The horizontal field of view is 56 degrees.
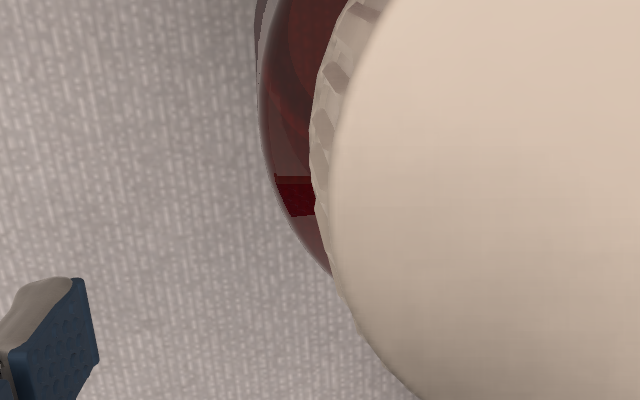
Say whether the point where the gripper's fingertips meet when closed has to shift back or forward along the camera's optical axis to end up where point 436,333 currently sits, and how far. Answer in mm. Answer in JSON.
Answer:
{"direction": "back", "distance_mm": 72}

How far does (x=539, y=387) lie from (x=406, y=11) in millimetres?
46

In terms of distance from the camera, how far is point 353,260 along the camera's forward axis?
0.061m

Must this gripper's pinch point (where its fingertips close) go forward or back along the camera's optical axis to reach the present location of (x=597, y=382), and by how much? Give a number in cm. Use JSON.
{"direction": "back", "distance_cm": 6.7}

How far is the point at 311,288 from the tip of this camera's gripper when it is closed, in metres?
0.088

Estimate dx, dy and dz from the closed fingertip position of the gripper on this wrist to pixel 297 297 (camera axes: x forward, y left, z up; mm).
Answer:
(88, 10, -11)

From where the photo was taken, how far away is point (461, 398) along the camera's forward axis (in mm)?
70

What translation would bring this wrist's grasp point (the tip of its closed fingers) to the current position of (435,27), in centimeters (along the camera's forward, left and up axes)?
(-8.4, -0.9, 4.1)

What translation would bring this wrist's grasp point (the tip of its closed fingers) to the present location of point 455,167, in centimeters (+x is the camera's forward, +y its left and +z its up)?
(-7.9, -1.2, 2.9)

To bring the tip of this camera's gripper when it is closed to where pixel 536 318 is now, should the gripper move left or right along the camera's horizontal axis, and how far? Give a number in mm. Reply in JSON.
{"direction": "right", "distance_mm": 23}

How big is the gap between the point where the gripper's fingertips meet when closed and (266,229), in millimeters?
80

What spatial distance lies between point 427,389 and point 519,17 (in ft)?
0.136

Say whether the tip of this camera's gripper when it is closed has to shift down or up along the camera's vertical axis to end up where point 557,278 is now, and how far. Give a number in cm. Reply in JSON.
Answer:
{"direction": "up", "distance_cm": 1.7}

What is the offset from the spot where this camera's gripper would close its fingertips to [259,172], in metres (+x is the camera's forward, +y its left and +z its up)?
(0.068, 0.022, 0.035)

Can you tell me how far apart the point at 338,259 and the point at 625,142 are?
0.031m

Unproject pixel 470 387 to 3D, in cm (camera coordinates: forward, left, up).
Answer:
(6.9, -1.7, -2.2)

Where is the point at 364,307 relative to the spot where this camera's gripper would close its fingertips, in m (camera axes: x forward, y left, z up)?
(-0.074, -0.004, 0.014)

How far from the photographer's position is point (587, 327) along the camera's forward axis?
0.223 feet

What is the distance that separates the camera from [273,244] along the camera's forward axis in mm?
216

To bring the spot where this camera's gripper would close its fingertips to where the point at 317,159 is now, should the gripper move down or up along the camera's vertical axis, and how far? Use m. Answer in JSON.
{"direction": "up", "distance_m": 0.030}
